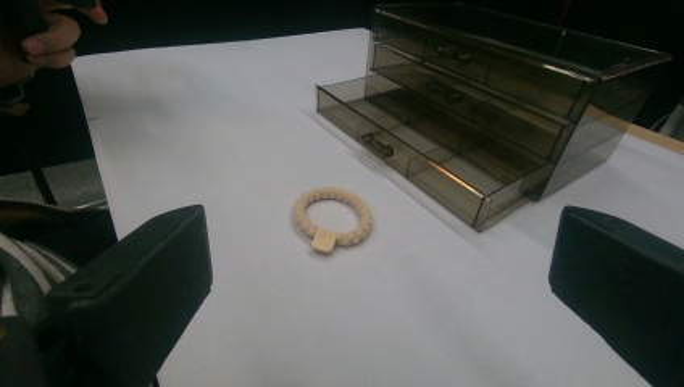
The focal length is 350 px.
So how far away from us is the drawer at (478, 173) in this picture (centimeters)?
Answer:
It's 30.7 cm away.
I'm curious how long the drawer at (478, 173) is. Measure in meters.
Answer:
Estimated 0.223 m.
